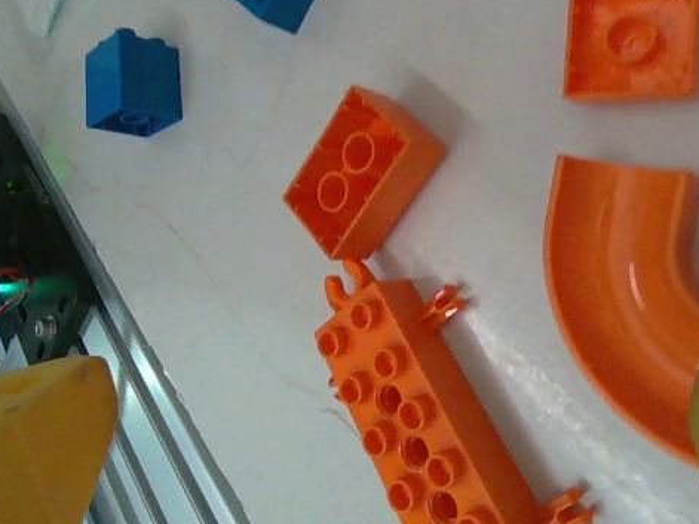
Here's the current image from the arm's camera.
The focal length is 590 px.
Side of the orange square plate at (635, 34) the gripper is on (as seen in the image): left
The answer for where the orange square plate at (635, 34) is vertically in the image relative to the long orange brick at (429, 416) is up.
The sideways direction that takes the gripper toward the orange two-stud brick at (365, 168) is left.
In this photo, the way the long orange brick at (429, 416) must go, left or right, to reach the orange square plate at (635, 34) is right.
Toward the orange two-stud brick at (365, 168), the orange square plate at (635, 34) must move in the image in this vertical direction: down.
